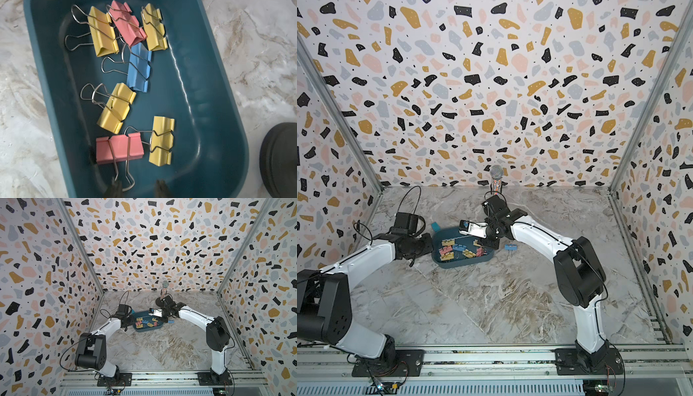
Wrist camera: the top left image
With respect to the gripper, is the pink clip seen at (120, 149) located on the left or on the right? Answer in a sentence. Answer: With the gripper as reference, the pink clip seen at (120, 149) sits to the left.
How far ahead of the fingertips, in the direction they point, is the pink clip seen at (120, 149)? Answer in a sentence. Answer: The pink clip seen at (120, 149) lies ahead of the gripper tips, along the gripper axis, by 78 millimetres.
